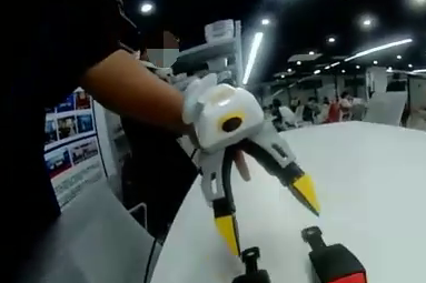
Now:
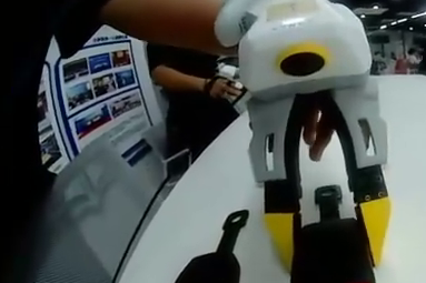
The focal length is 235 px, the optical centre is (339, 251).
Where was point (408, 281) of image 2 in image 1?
[377, 275]
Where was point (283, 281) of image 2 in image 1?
out of view
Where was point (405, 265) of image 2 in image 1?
[373, 268]
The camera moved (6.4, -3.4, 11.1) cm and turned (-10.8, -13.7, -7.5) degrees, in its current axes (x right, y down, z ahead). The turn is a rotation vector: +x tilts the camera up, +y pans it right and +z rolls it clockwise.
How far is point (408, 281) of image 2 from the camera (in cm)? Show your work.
Match in image 1: (377, 275)
Lens distortion: small
Without the rotation = (377, 275) rotated by (10.8, 13.7, 7.5) degrees = (437, 240)
Disparity in y = 240 - 281 = -41 px
Pixels from centre = 240 - 251 = -11 px
Depth = (focal length * move down - pixels from centre * move ahead) / disparity = (235 * (-3.4) - (-11) * 11.1) / (-41) = (-799 - (-122.1)) / (-41) = -676.9 / (-41) = 16.5 cm
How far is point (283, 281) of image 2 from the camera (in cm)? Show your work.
Match in image 1: out of view, so can't triangulate
Estimated depth: about 17.2 cm
